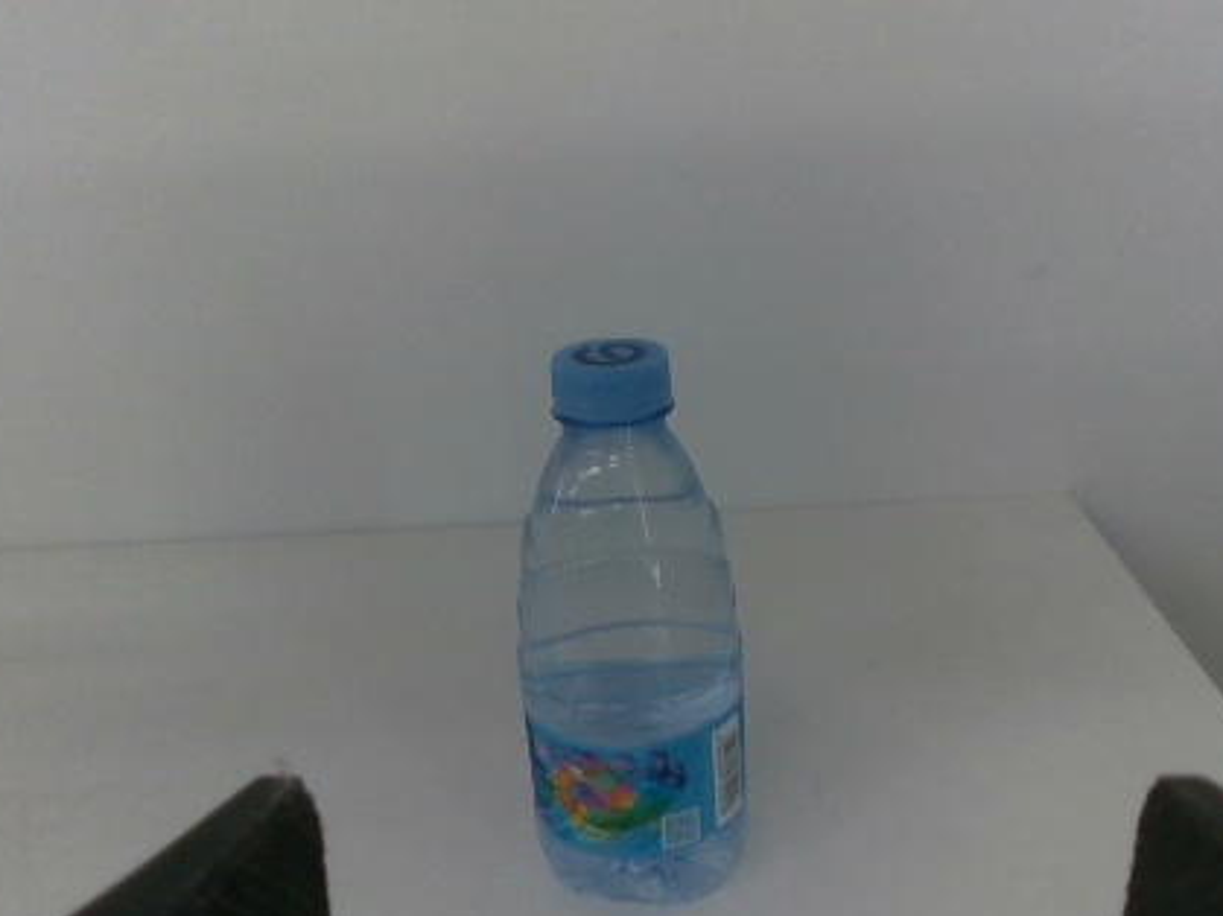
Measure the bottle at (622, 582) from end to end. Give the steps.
Actual span: about 16.6 cm
Endpoints: (601, 343), (652, 900)
Span in pixels = sqrt((652 - 601)^2 + (900 - 343)^2) = 559 px
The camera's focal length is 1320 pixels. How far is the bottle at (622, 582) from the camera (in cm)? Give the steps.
Distance from the camera = focal length * actual span / span in pixels = 1320 * 16.6 / 559 = 39.2 cm
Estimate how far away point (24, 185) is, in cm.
59.4
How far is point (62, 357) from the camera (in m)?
0.629
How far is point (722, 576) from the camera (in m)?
0.381
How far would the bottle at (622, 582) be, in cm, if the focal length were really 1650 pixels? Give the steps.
Distance from the camera = focal length * actual span / span in pixels = 1650 * 16.6 / 559 = 49.0 cm
